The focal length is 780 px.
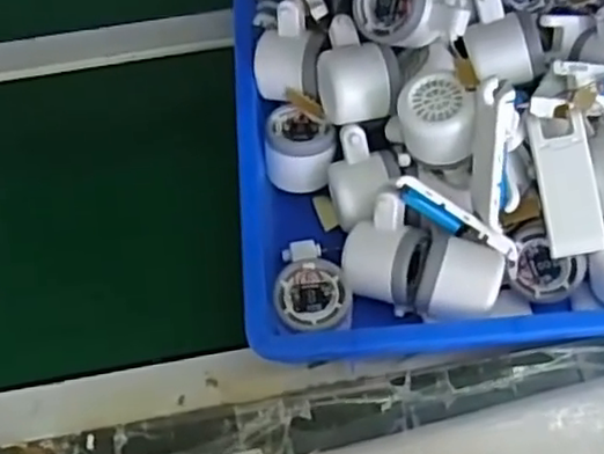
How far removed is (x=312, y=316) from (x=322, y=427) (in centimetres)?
8.5

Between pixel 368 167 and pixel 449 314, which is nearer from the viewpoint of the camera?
pixel 449 314

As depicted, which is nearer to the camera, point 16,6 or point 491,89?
point 491,89

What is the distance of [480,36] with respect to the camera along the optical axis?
605mm

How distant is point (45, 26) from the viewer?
869 millimetres

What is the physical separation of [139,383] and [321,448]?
14.8cm

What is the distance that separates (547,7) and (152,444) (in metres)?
0.467

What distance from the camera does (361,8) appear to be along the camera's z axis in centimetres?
59.3

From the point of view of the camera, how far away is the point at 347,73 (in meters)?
0.588

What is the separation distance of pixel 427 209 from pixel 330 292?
9.6 cm

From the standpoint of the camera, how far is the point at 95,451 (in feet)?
1.886

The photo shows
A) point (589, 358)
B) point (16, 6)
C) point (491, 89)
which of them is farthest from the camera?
point (16, 6)

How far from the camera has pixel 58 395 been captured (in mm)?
598

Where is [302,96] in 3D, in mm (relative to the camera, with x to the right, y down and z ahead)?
(1, -105, 634)

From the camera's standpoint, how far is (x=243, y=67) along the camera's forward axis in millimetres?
643

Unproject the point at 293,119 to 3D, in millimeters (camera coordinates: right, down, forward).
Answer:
(-7, -88, 643)

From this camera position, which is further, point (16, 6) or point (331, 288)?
point (16, 6)

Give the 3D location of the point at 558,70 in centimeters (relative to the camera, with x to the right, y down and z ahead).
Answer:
(19.3, -11.8, 58.3)

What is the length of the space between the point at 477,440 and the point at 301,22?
13.73 inches

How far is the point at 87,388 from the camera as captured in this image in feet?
1.973

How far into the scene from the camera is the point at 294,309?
22.23 inches

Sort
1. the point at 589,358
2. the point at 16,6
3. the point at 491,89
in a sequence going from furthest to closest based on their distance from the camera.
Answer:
the point at 16,6 > the point at 589,358 > the point at 491,89

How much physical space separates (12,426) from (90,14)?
0.480m
